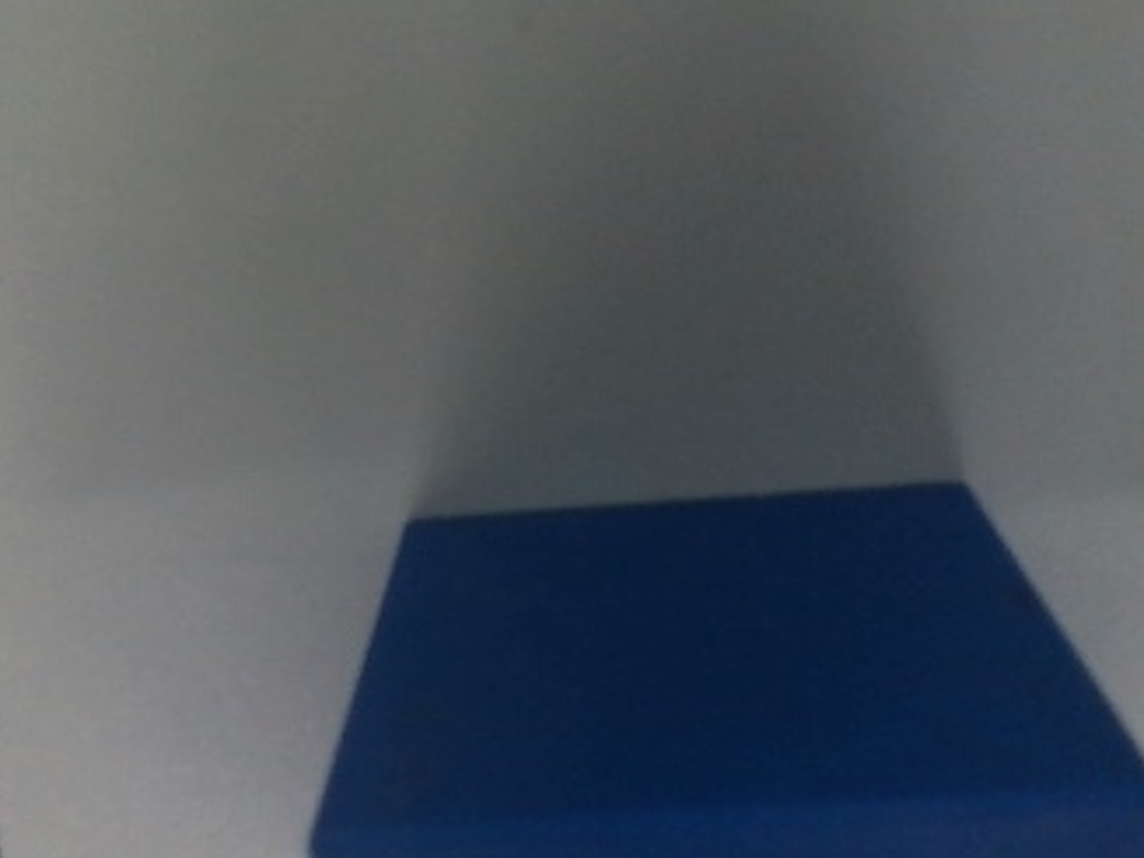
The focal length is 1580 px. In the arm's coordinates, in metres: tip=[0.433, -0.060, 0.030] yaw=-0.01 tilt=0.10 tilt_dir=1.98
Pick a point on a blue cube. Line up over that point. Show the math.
Blue cube: pixel (743, 786)
Going straight down, the gripper lands at: (605, 777)
Offset right in the picture ≈ 0.009 m
Offset up in the picture ≈ 0.006 m
Picture right, in the arm's axes = (cos(yaw), sin(yaw)) = (cos(-0.01), sin(-0.01)) = (1.000, -0.010)
Picture up, in the arm's axes = (-sin(yaw), cos(yaw)) = (0.010, 1.000)
Move = offset right × picture right + offset up × picture up = 0.009 × (1.000, -0.010) + 0.006 × (0.010, 1.000) = (0.009, 0.006) m
Goal = tip + move = (0.433, -0.060) + (0.009, 0.006) = (0.442, -0.054) m
Length of the move = √(0.009² + 0.006²) = 0.011 m
Lined up already (within 0.02 m)? 0.011 < 0.02, so yes
